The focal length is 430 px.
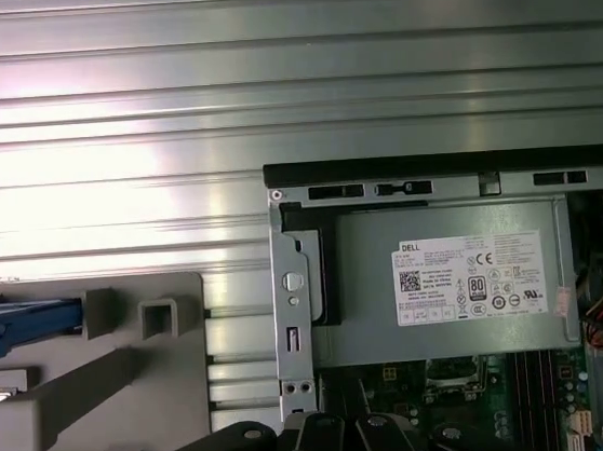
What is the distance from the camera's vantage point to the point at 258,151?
1.248 ft

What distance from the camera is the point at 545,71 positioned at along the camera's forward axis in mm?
382

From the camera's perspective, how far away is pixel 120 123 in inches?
15.11

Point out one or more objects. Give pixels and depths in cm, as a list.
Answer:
- disk (22, 330): 26.5 cm

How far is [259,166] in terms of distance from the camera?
0.38m

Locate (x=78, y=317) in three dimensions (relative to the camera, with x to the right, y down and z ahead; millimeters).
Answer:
(-170, 70, 328)

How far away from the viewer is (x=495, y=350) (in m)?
0.21

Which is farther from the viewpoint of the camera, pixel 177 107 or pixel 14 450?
pixel 177 107

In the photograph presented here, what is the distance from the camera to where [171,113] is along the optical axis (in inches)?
15.10

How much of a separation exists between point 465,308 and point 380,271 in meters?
0.05

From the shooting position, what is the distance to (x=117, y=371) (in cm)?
33.6

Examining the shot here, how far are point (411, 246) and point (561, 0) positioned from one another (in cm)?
33.3

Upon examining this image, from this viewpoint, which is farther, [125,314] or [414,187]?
[125,314]

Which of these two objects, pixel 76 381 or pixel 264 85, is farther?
pixel 264 85

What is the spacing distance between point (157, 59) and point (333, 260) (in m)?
0.28

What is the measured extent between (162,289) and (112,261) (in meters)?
0.05

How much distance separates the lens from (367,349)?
0.698ft

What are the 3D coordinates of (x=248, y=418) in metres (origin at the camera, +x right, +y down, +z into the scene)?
(-0.046, 0.167, 0.368)
